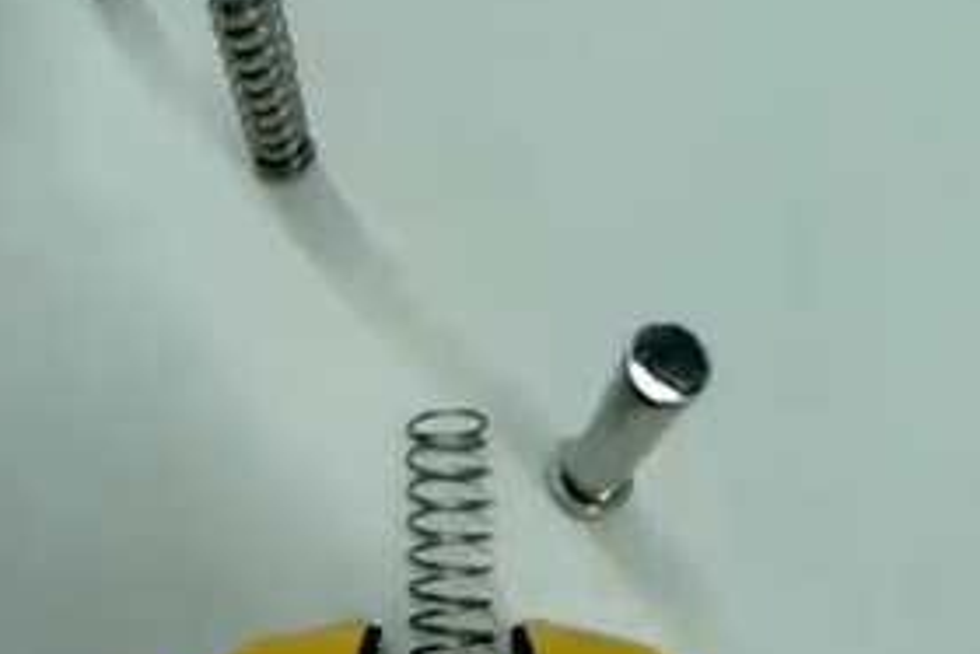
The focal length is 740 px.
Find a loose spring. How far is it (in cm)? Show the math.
Position in the image: (446, 543)
Edge pixels: (409, 548), (493, 546)
Size in pixels = sqrt((493 - 409)**2 + (548 - 546)**2) = 84 px
Physical size ~ 1.6 cm
Distance from the camera = focal length * physical size / size in pixels = 740 * 1.6 / 84 = 14.1 cm
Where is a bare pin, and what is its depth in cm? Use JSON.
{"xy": [621, 421], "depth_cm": 9.8}
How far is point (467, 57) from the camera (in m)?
0.200
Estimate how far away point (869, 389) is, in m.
0.148
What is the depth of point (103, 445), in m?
0.141
